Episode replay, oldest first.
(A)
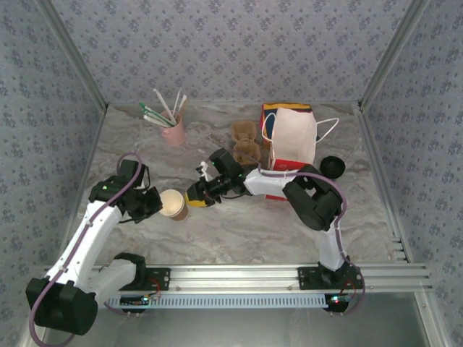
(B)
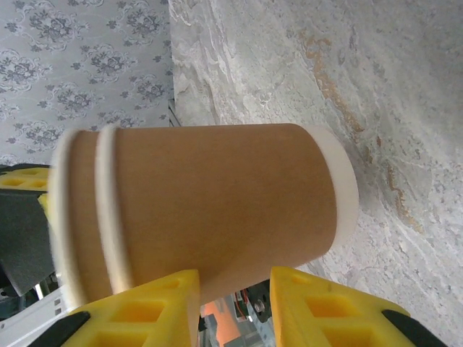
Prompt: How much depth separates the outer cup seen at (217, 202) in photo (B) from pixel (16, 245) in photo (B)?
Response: Roughly 0.040m.

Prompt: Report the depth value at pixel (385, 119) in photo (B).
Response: Roughly 0.129m.

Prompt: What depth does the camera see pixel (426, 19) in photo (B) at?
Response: Roughly 0.104m.

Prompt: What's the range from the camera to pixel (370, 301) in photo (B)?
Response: Roughly 0.067m.

